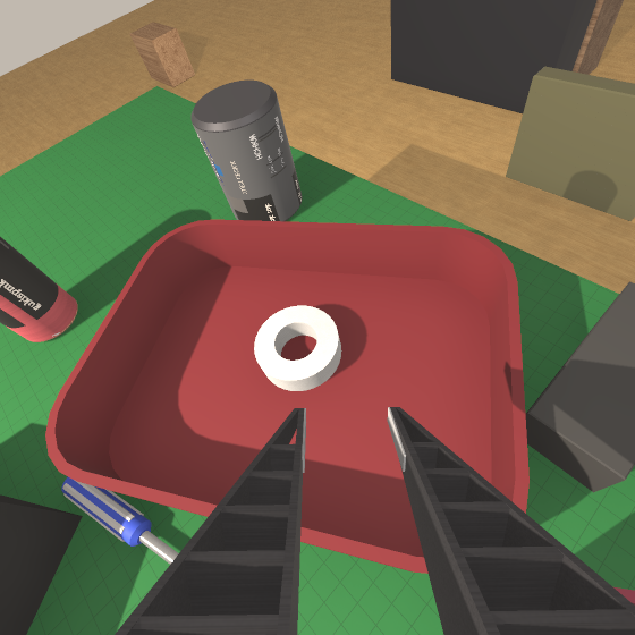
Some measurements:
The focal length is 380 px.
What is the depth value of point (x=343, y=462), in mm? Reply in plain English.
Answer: I'd say 240 millimetres.
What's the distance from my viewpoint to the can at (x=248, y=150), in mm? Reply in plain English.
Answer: Maybe 307 millimetres.
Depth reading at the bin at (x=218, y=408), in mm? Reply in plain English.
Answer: I'd say 276 millimetres.
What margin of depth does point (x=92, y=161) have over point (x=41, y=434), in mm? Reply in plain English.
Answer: Point (x=92, y=161) is 226 millimetres farther back.
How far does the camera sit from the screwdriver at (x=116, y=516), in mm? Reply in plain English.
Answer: I'd estimate 233 millimetres.
